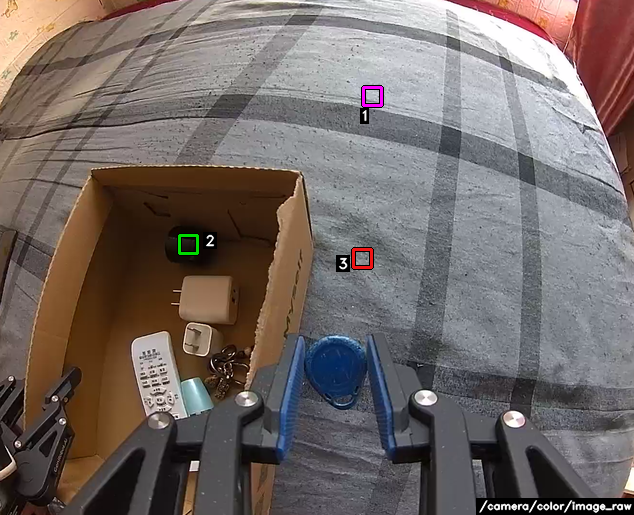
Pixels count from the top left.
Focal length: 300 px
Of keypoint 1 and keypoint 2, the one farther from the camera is keypoint 1.
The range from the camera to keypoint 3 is 27.9cm.
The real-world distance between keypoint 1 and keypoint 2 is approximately 30.5cm.
